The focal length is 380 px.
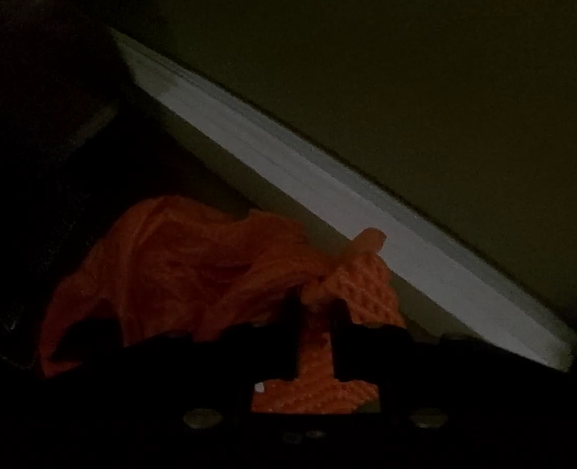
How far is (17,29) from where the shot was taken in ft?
0.84

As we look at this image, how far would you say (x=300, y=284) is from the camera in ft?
0.44

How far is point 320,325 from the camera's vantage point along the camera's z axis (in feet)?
0.43

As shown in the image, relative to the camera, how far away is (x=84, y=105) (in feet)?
1.22
